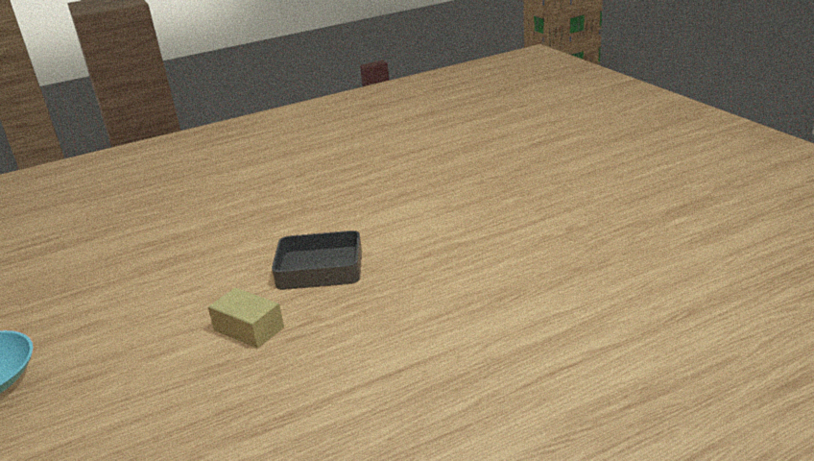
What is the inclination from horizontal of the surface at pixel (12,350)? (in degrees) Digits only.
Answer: 43
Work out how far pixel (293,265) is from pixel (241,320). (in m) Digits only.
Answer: 0.15
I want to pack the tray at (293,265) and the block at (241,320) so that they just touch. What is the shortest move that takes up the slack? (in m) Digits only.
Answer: 0.05
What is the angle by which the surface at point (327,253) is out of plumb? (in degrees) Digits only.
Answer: 88
